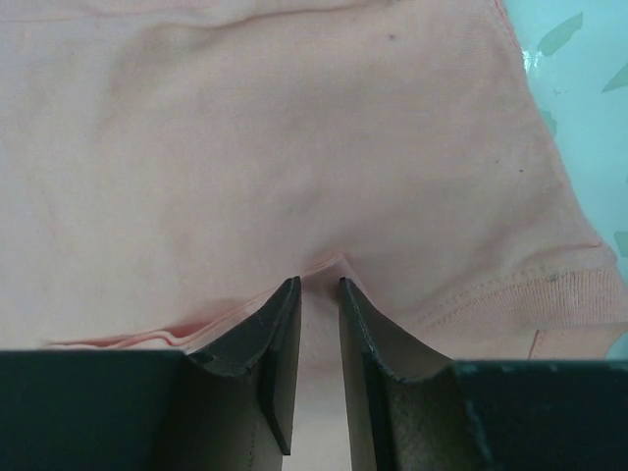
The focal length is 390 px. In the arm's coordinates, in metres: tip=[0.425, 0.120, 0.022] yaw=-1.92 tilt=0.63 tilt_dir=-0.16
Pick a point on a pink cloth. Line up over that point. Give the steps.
Pink cloth: pixel (201, 152)
Spot straight below the gripper: (321, 280)
Offset right in the image ≈ -0.046 m
Offset up in the image ≈ 0.051 m
Image right, in the arm's axes = (cos(yaw), sin(yaw)) = (cos(-1.92), sin(-1.92)) = (-0.342, -0.940)
Image up, in the arm's axes = (-sin(yaw), cos(yaw)) = (0.940, -0.342)
Move = offset right · image right + offset up · image up = -0.046 · (-0.342, -0.940) + 0.051 · (0.940, -0.342) = (0.064, 0.026) m
Target = tip + move = (0.425, 0.120) + (0.064, 0.026) = (0.489, 0.146) m
Length of the move = √(0.064² + 0.026²) = 0.069 m
Lined up already (within 0.02 m)? 0.069 ≥ 0.02, so no
